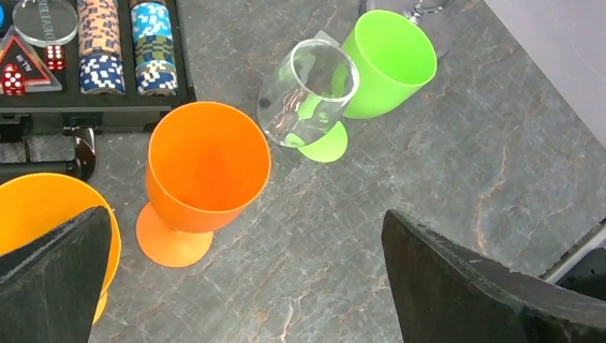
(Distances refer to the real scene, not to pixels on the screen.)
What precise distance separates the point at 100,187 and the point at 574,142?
2.255 feet

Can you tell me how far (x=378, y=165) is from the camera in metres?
0.575

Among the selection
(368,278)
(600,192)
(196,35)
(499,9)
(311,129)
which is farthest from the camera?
(499,9)

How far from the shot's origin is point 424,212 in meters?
0.573

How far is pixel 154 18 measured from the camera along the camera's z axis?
45.2 centimetres

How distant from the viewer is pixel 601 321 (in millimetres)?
70

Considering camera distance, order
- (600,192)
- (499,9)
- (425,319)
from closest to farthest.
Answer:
(425,319) → (600,192) → (499,9)

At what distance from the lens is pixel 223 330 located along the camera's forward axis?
423 mm

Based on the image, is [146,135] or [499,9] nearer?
[146,135]

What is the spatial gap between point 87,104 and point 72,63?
0.047 meters

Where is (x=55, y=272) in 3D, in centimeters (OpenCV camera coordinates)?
(-5.7, 2.3, 10.1)

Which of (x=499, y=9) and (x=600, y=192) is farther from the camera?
(x=499, y=9)

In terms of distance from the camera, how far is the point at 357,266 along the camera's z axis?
507 millimetres

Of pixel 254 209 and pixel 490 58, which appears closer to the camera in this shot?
pixel 254 209

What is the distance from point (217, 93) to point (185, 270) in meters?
0.207

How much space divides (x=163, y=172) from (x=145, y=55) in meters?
0.149

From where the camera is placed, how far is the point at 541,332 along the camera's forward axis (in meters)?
0.073

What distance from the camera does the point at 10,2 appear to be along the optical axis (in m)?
0.410

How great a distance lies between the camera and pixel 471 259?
0.105 m

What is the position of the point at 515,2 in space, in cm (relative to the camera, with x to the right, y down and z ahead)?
(36.0, -28.9, 82.3)

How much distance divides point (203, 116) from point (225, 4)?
1.034 feet

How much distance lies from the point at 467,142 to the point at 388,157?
135 millimetres

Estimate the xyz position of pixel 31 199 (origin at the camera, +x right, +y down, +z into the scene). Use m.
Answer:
(-0.168, 0.018, 0.270)
